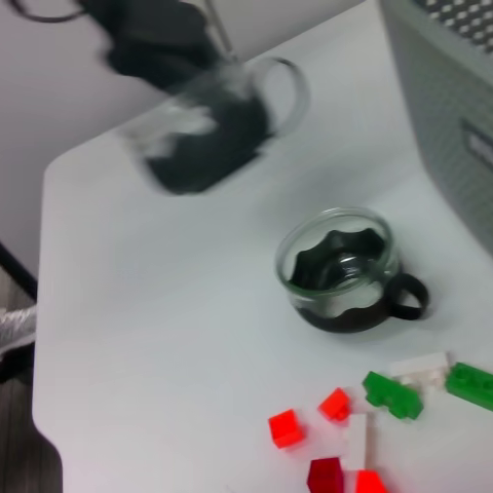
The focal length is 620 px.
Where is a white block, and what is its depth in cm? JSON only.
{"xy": [352, 461], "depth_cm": 31.7}
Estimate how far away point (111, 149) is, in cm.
69.3
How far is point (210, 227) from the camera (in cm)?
52.3
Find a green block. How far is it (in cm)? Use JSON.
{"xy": [471, 384], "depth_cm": 32.8}
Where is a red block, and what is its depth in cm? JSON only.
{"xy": [325, 472], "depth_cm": 32.0}
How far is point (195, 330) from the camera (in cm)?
44.5
